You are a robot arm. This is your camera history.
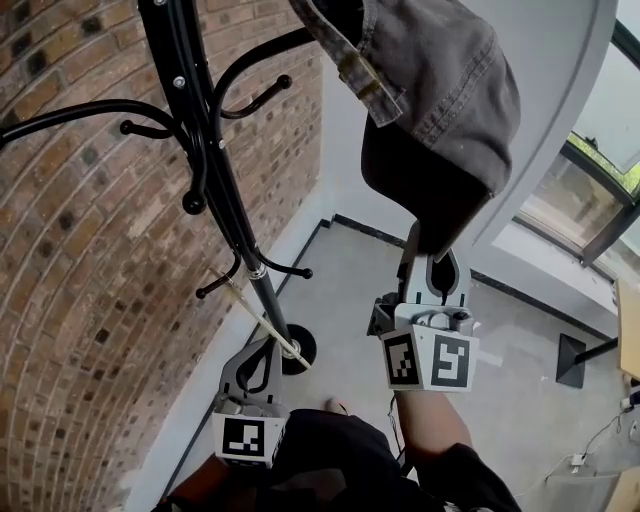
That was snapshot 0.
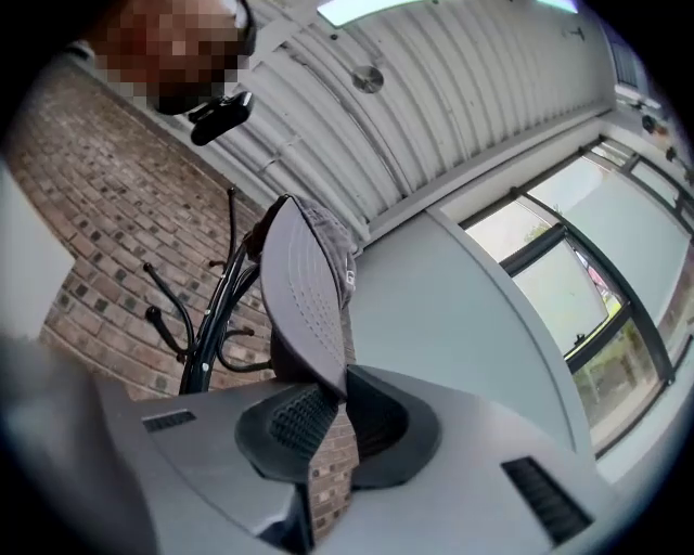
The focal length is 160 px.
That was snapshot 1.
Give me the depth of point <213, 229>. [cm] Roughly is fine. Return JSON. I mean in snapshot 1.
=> {"answer_cm": 68}
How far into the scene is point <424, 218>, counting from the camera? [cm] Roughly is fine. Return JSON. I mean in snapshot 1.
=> {"answer_cm": 143}
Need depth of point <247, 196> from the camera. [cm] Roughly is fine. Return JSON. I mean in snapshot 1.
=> {"answer_cm": 104}
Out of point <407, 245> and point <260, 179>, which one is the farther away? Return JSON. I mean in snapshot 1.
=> {"answer": "point <407, 245>"}
